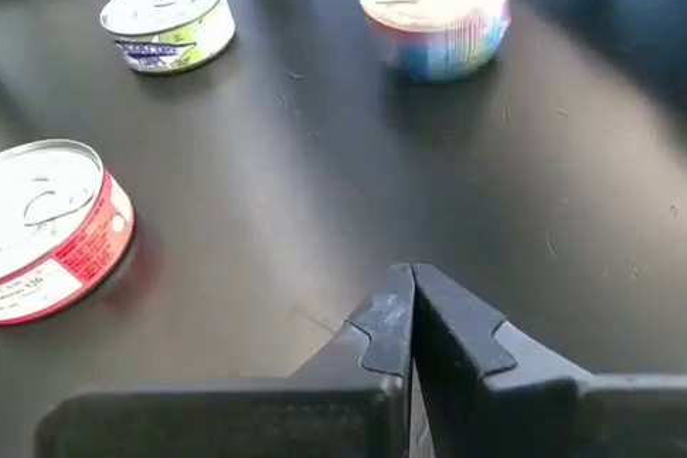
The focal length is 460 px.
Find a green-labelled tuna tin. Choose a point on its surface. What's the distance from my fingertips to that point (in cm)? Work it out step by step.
Where the fingertips would meet: pixel (414, 282), depth ~ 10.9 cm
Green-labelled tuna tin: pixel (167, 20), depth ~ 30.9 cm
Forward = object depth - fingertip depth = 30.9 - 10.9 = 20.0 cm
Right of the fingertips ~ -14.7 cm
Down from the fingertips ~ -14.3 cm
Total distance = sqrt(forward**2 + right**2 + down**2) = sqrt(20.0**2 + (-14.7)**2 + (-14.3)**2) = 28.6 cm
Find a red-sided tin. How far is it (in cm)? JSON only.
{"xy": [21, 230], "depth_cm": 19.5}
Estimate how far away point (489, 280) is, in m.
0.191
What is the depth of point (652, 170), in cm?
21.8
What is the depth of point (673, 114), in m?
0.242
